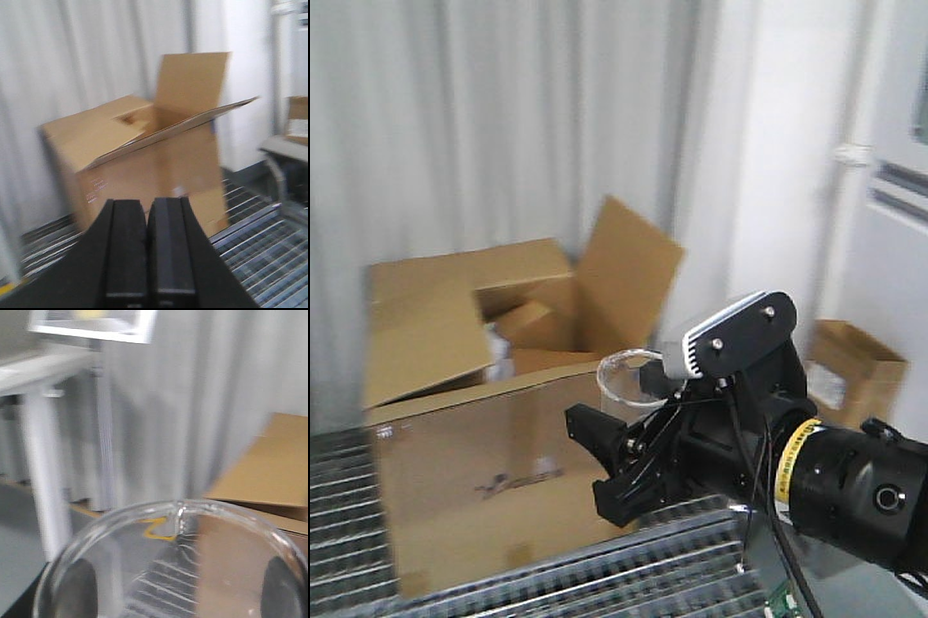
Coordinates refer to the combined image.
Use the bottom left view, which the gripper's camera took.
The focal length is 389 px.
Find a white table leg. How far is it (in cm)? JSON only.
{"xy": [48, 460], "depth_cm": 123.1}
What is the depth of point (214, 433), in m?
1.461
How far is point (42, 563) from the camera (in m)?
1.570
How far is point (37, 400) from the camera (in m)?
1.138
